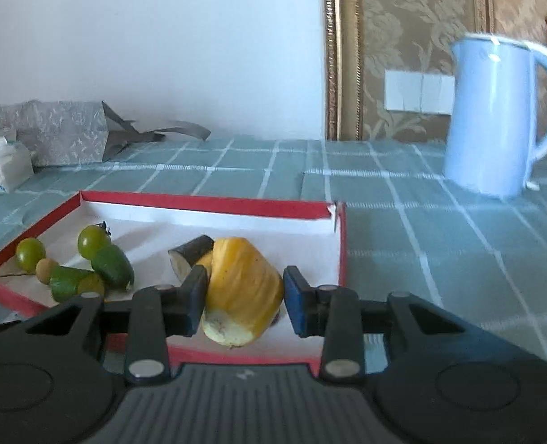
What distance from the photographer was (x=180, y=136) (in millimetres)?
699

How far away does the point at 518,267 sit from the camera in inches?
10.91

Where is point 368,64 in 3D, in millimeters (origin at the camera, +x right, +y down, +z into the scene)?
(210, -331, 642)

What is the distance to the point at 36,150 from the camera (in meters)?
0.531

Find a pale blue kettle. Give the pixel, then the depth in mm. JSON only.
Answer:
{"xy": [492, 113], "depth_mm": 389}

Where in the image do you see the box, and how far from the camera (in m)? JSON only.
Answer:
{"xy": [340, 248], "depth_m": 0.279}

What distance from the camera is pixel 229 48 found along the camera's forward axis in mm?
722

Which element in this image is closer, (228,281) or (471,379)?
(471,379)

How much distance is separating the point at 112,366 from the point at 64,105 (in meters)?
0.545

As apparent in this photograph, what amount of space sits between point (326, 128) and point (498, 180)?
39.7 centimetres

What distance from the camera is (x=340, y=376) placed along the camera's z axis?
0.059 metres

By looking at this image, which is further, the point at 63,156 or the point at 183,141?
the point at 183,141

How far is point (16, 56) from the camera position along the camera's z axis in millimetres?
740

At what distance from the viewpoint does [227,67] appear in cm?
74.4

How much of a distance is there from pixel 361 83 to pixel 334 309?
2.233 ft

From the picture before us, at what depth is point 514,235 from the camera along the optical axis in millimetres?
328

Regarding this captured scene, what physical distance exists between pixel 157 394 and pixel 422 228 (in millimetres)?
363

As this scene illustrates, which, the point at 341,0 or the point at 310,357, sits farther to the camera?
the point at 341,0

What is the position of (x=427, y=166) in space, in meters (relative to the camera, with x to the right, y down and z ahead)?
(0.264, -0.089, 0.522)
